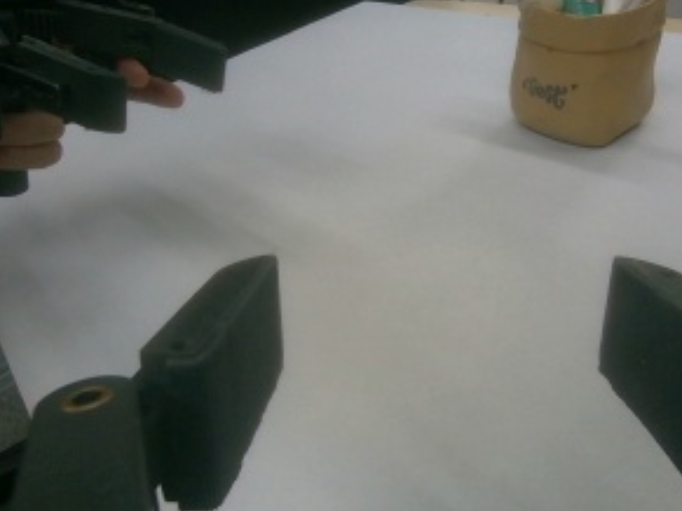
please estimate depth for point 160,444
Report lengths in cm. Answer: 7.4 cm
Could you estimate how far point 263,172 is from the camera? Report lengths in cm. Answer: 35.2 cm
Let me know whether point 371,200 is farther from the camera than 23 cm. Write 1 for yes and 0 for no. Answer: 1
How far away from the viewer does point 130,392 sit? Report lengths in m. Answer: 0.072 m
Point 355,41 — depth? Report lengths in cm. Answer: 53.6 cm
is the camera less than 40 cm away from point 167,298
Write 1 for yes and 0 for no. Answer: 1
